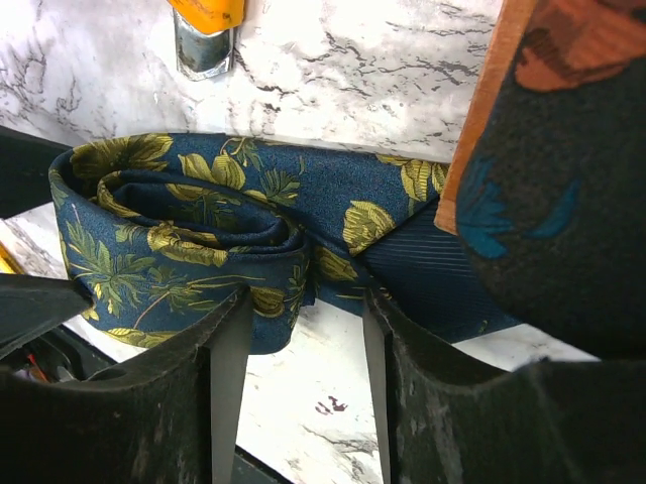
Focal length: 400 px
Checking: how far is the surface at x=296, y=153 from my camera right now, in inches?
It's about 5.5 inches away.
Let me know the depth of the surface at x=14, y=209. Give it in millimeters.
206 millimeters or so.
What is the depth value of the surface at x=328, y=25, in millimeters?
That's 122 millimeters.
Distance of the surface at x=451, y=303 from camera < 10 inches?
yes
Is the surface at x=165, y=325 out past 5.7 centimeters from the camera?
yes
